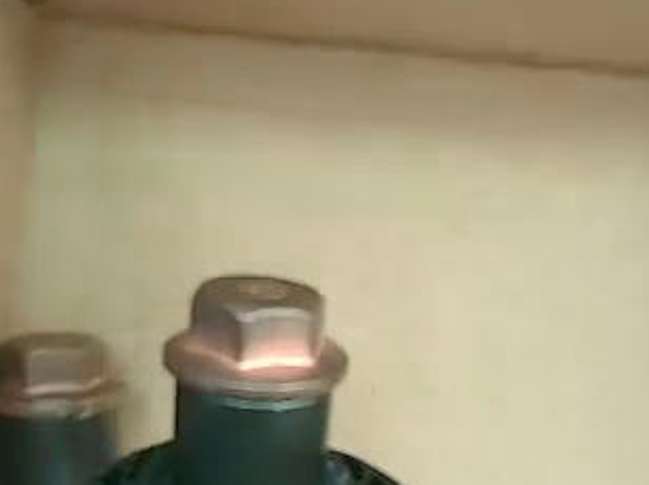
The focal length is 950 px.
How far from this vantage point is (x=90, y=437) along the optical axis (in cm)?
13.9

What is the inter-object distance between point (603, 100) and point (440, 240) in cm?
3.6

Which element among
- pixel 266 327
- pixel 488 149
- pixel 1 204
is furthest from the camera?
pixel 488 149

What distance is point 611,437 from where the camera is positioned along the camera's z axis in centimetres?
16.5

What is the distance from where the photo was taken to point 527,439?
0.536 feet

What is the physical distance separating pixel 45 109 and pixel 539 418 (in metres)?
0.097

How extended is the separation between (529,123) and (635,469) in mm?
62

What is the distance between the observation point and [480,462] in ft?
0.534

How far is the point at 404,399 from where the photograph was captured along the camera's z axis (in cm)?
16.1

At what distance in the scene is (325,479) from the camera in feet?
0.379

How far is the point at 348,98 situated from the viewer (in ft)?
0.523

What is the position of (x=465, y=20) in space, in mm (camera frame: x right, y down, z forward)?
(20, -31, 135)

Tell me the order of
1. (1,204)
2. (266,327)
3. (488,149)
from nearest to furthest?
(266,327) → (1,204) → (488,149)

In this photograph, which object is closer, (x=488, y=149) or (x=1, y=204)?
(x=1, y=204)

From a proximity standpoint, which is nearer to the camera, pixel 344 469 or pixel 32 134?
pixel 344 469

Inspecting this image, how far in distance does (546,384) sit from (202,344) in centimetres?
7.6

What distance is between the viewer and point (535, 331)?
6.42 inches

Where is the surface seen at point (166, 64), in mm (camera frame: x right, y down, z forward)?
(-26, -29, 156)

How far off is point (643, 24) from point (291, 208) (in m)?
0.060

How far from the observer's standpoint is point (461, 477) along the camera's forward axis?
0.533ft

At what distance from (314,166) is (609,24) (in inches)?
2.00

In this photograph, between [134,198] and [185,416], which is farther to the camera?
[134,198]

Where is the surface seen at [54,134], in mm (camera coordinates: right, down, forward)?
(-44, -17, 154)
